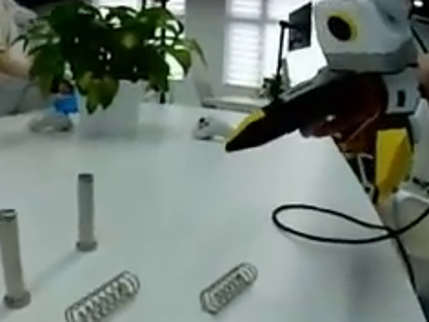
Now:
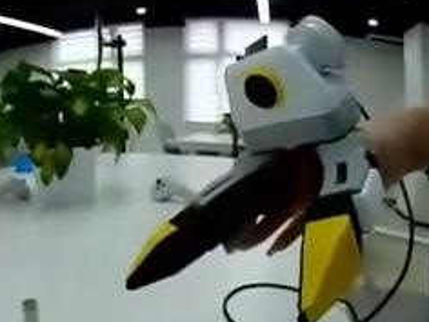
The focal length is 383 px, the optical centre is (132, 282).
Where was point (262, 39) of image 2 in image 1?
[306, 6]
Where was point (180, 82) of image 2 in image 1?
[221, 45]
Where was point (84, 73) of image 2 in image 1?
[133, 11]
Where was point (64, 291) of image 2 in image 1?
[111, 196]
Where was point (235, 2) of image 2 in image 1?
out of view
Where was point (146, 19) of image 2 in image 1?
out of view
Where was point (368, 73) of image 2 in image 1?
hidden
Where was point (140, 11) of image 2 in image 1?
out of view
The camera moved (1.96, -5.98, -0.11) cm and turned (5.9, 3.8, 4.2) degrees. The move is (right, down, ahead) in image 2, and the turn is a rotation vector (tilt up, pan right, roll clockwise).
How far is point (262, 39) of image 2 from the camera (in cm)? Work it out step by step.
Same point in image 1: (306, 6)
Lens distortion: too large to triangulate
Depth by eye ≈ 231.3 cm
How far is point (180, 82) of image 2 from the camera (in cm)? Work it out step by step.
Same point in image 1: (221, 45)
Lens distortion: too large to triangulate
Depth by eye ≈ 501.3 cm
